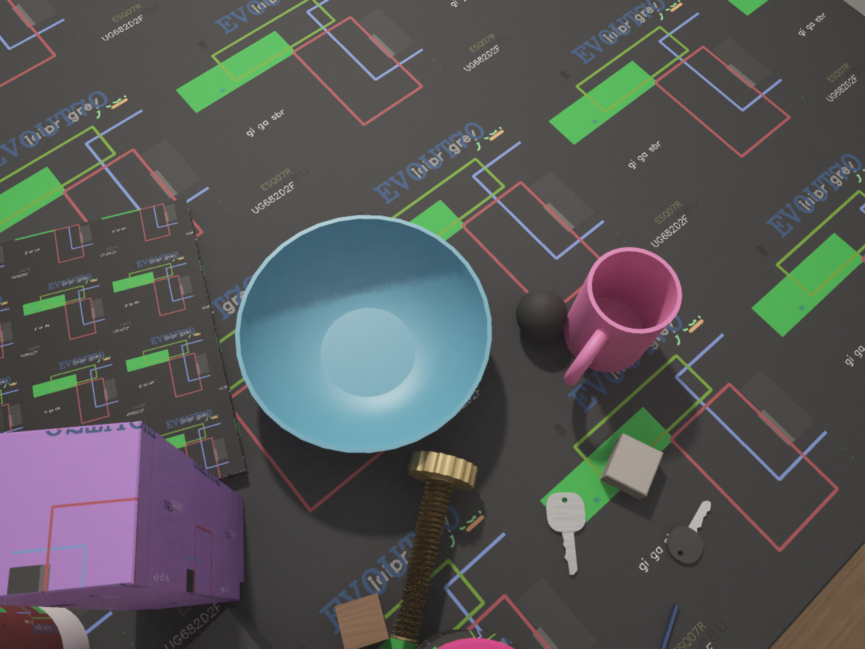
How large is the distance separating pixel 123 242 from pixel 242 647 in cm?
32.5

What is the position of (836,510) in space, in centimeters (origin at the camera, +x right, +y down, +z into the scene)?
(29.6, 13.7, 53.8)

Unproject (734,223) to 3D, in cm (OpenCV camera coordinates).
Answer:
(25.8, -8.6, 62.8)

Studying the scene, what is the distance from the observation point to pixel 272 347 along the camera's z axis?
0.55 metres

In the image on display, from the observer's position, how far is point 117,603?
0.40 m

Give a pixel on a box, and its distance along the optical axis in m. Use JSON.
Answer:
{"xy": [114, 522], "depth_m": 0.309}

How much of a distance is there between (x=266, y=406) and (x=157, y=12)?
0.43 meters

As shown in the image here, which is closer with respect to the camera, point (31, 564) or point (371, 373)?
point (31, 564)

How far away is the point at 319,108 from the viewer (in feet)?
2.17

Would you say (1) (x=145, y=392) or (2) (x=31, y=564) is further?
(1) (x=145, y=392)

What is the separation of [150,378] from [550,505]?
309mm

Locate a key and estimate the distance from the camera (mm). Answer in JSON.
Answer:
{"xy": [688, 538], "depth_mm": 525}

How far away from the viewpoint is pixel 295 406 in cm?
53.3

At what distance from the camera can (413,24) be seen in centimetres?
70.0

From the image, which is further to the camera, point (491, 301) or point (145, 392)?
point (491, 301)

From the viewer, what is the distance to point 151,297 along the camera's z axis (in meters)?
0.57

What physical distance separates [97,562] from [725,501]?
425mm

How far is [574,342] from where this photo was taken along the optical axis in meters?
0.56

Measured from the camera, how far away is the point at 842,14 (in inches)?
28.40
